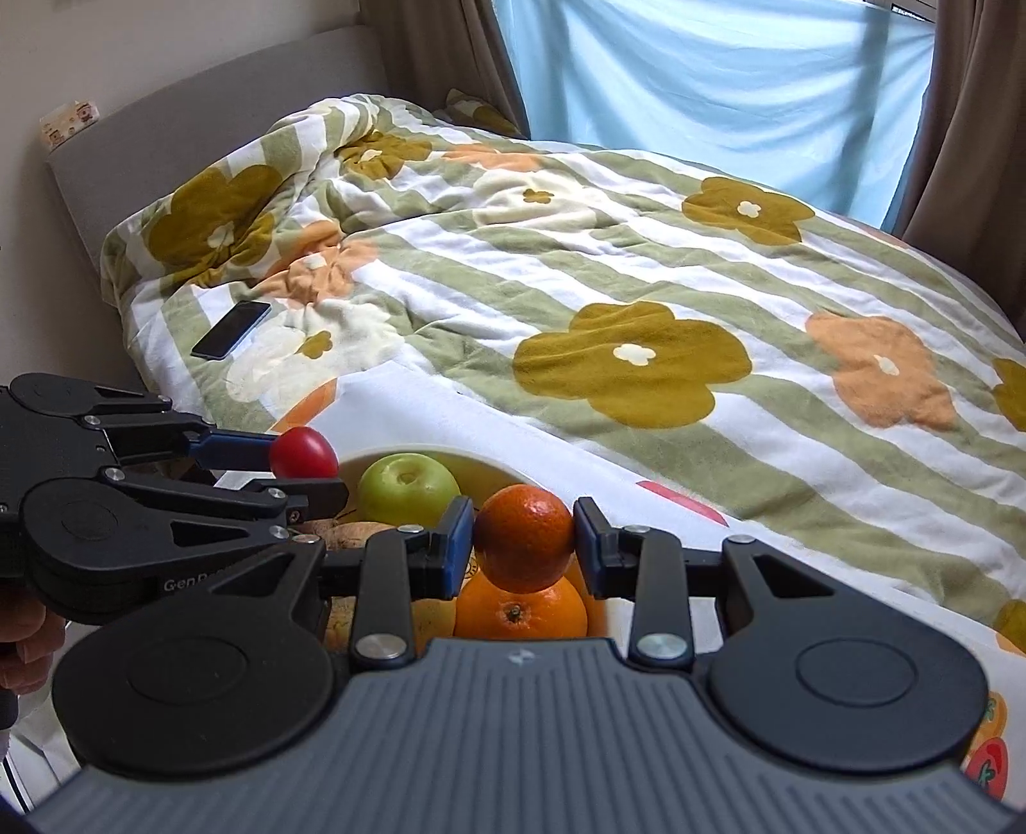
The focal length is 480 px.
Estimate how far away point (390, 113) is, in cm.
116.1
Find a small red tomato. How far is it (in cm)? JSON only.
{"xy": [301, 453], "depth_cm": 19.4}
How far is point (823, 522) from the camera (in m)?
0.435
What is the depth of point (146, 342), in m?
0.654
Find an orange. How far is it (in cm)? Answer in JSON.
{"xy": [521, 528], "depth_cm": 13.7}
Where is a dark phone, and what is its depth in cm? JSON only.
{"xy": [240, 319], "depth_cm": 70.9}
